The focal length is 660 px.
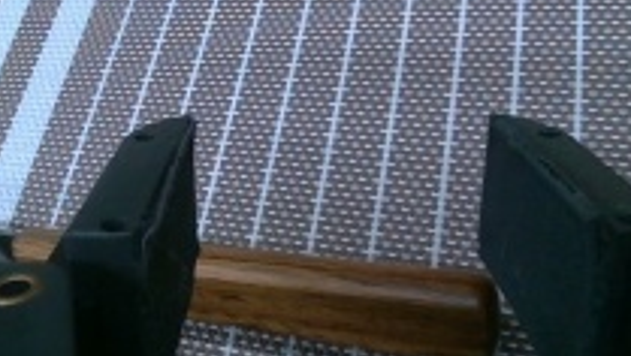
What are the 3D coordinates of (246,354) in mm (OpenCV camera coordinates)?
(-14, 35, 134)

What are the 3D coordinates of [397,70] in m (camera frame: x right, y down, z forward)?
(0.019, -0.025, 0.151)

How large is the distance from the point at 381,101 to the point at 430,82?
1.2 cm

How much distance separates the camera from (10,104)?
6.82 inches

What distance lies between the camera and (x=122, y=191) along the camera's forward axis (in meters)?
0.079

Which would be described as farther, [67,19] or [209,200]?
[67,19]

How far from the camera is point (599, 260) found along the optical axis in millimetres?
72

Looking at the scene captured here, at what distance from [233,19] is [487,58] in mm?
64

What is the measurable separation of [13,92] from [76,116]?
0.078 feet

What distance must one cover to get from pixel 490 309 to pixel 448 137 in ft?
0.177

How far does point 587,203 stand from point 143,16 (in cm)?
13.5

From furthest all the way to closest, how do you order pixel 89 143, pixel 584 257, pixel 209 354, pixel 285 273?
pixel 89 143
pixel 209 354
pixel 285 273
pixel 584 257

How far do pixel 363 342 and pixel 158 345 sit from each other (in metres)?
0.053

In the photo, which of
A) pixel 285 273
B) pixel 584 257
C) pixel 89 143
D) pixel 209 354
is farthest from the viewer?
pixel 89 143

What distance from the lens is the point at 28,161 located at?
0.165 metres

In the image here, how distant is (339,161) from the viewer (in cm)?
14.6

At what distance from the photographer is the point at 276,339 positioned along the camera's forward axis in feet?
0.440

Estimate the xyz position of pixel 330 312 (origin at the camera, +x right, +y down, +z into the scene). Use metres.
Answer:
(0.002, 0.021, 0.104)

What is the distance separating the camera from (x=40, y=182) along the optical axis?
6.34 inches

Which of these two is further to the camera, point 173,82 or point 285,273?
point 173,82

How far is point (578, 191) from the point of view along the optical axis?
3.01 inches

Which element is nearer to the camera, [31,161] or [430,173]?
[430,173]

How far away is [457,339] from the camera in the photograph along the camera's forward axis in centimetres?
10.2
